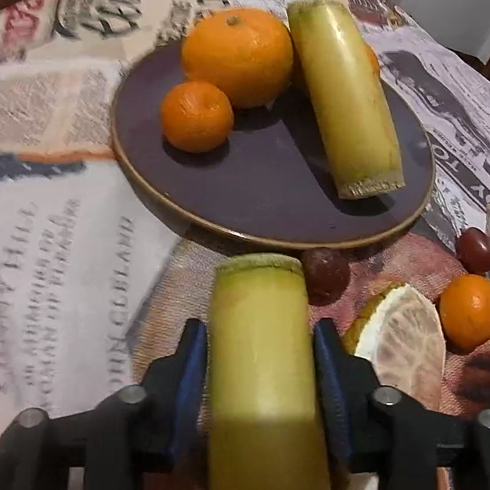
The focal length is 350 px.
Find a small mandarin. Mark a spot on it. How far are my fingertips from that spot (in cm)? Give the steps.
Where the fingertips would meet: pixel (261, 331), depth ≈ 13.1 cm
Small mandarin: pixel (197, 116), depth ≈ 15.7 cm
Forward = object depth − fingertip depth = 15.7 − 13.1 = 2.6 cm
Right of the fingertips ≈ -3.0 cm
Down from the fingertips ≈ -9.3 cm
Total distance = √(forward² + right² + down²) = √(2.6² + (-3.0)² + (-9.3)²) = 10.1 cm
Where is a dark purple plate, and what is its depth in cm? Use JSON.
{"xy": [262, 192], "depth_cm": 17.2}
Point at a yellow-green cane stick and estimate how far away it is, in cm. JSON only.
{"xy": [345, 100], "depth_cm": 15.3}
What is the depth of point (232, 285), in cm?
11.9
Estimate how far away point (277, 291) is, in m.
0.117
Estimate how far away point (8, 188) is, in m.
0.137
